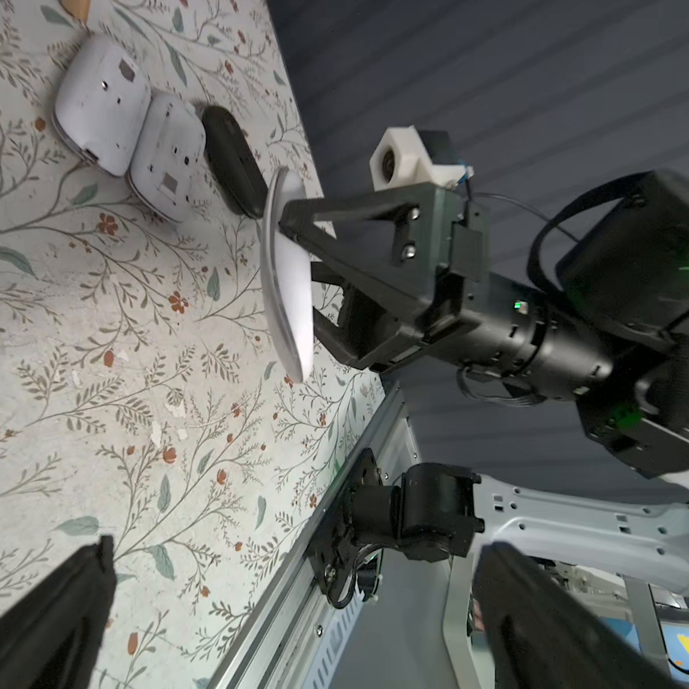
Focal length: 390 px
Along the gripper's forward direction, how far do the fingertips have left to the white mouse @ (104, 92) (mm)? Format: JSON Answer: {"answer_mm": 251}
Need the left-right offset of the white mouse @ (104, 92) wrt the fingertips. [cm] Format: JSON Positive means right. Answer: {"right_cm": -12.9}
